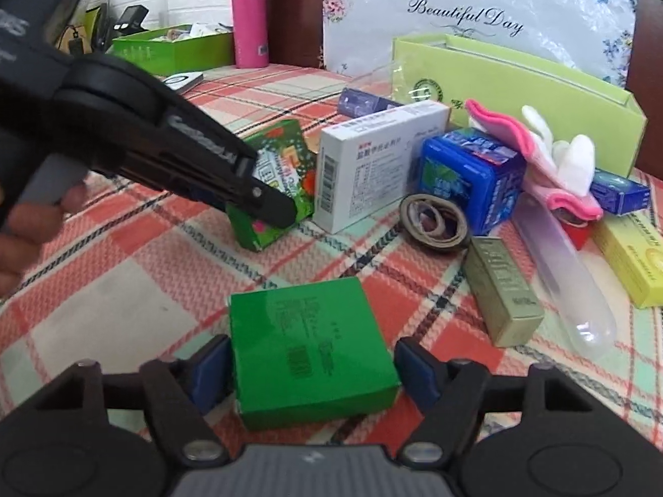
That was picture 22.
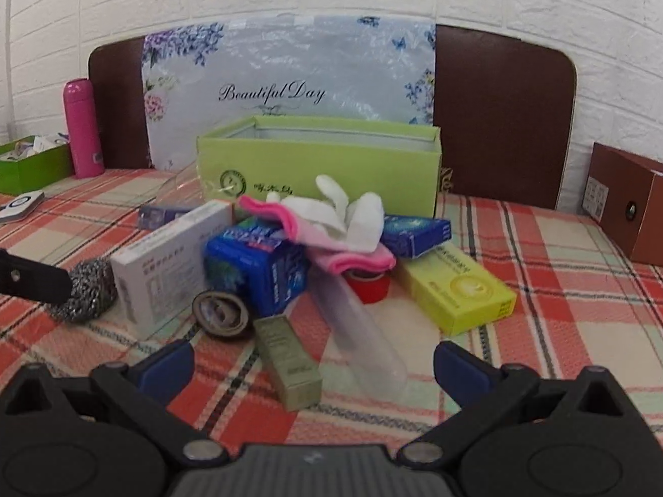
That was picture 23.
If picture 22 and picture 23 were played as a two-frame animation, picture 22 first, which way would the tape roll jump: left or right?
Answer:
left
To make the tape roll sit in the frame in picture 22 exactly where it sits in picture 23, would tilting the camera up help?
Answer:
yes
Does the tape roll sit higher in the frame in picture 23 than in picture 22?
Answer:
no
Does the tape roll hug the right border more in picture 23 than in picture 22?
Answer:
no
